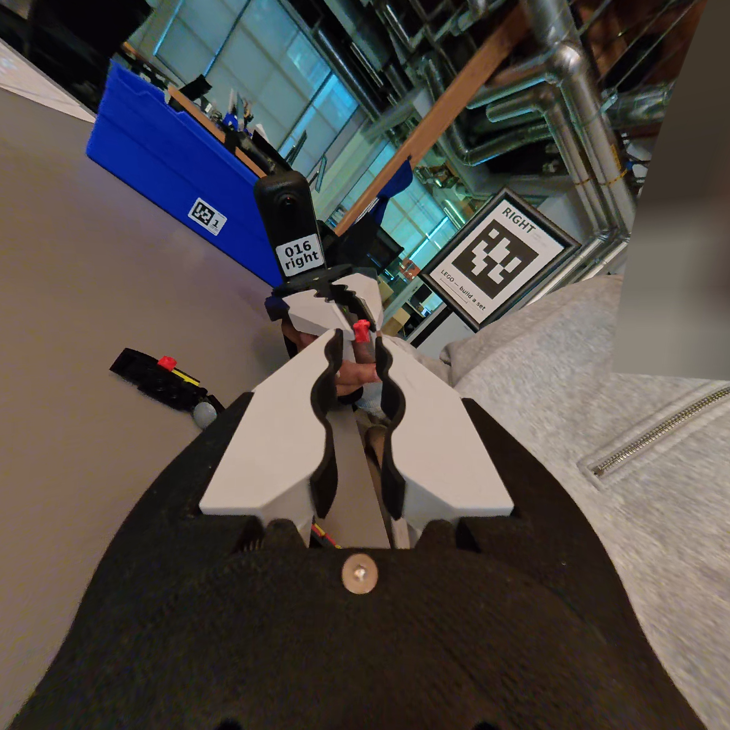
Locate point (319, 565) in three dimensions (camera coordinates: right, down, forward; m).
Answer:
(-0.008, 0.033, 0.051)

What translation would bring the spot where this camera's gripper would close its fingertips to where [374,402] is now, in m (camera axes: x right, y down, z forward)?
(0.011, 0.058, 0.205)

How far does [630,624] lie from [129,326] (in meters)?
0.262

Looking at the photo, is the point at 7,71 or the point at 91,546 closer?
the point at 91,546

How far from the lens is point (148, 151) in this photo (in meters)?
0.363

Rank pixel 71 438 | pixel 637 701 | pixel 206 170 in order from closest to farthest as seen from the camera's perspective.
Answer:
1. pixel 637 701
2. pixel 71 438
3. pixel 206 170

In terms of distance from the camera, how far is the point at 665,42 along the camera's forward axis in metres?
2.106

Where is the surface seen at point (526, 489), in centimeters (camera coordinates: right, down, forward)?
(3.6, 2.8, 6.8)

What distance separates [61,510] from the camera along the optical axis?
11.2 centimetres

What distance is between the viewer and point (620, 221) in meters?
2.467

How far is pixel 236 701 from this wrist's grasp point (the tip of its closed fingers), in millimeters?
129

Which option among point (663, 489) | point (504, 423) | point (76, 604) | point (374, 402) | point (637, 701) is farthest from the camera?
point (374, 402)

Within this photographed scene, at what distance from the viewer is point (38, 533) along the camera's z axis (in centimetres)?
10.4

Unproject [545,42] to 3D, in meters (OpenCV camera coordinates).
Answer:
(1.190, -2.125, 2.020)

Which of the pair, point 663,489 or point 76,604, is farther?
point 663,489

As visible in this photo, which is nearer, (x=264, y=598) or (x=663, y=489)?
(x=264, y=598)

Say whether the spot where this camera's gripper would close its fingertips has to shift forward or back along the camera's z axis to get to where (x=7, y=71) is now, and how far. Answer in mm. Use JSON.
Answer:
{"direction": "forward", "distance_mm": 220}

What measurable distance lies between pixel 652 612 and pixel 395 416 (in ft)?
0.663

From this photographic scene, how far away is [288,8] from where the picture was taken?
4.410 m

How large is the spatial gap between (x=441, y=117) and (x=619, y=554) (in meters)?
3.192

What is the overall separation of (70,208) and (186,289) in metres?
0.102

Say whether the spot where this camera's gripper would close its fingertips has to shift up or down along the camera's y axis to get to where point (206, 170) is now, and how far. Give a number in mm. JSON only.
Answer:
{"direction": "up", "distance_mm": 230}

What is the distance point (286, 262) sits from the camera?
0.918 ft

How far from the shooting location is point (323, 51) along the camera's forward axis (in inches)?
183.02

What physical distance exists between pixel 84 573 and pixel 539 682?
13.8 centimetres

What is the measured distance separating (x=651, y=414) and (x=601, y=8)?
3.281 meters

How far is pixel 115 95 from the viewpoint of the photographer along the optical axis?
32.9cm
